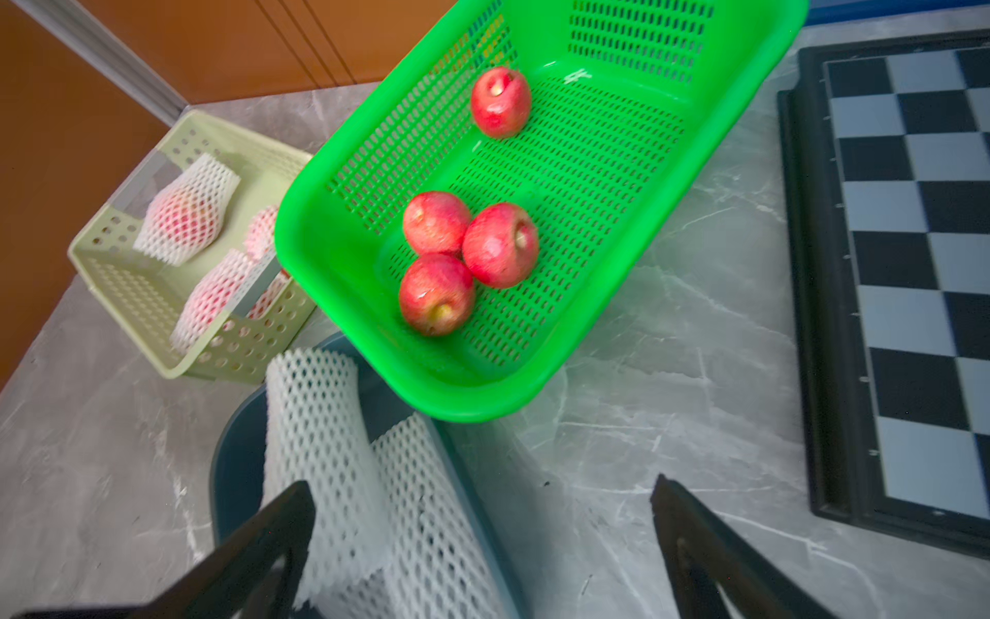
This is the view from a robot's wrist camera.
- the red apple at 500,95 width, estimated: 5.9 centimeters
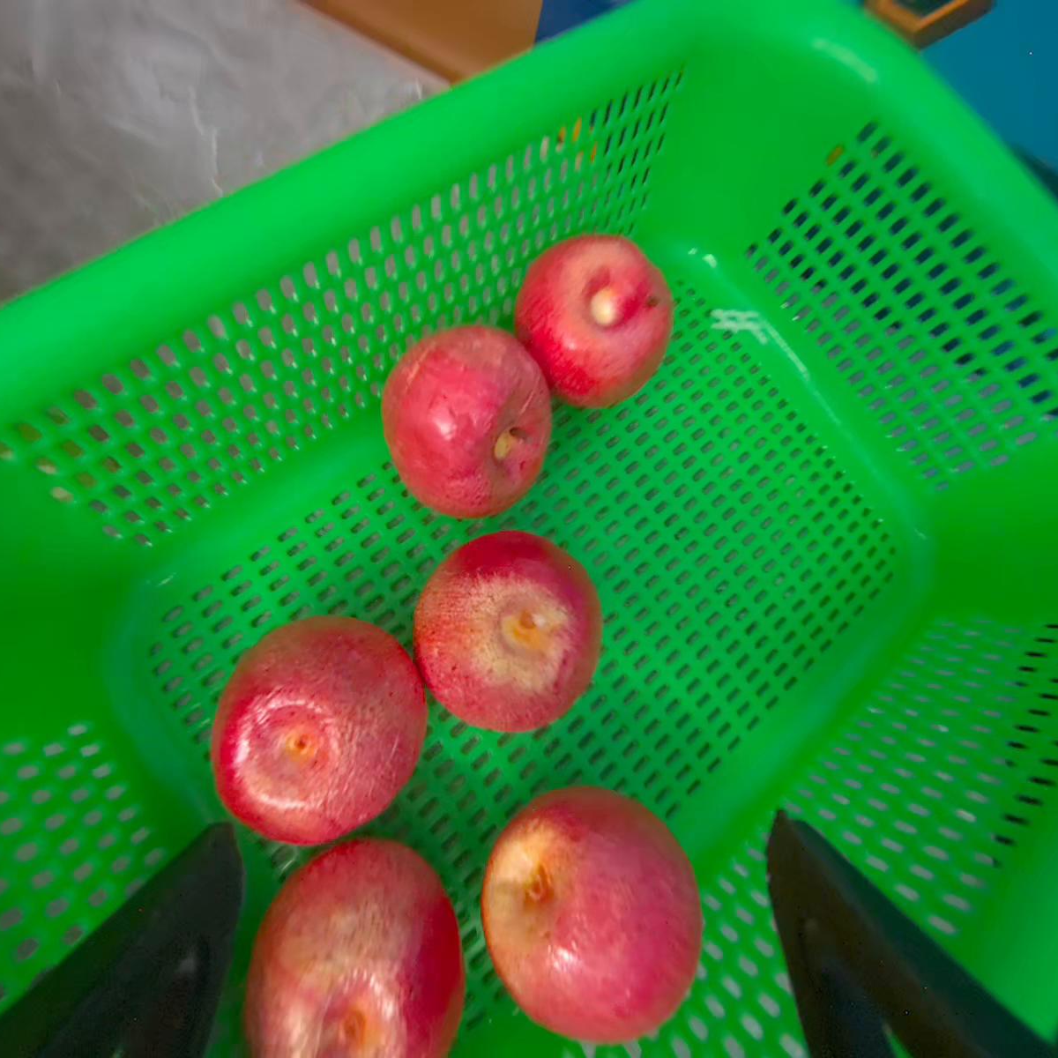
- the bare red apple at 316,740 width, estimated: 5.9 centimeters
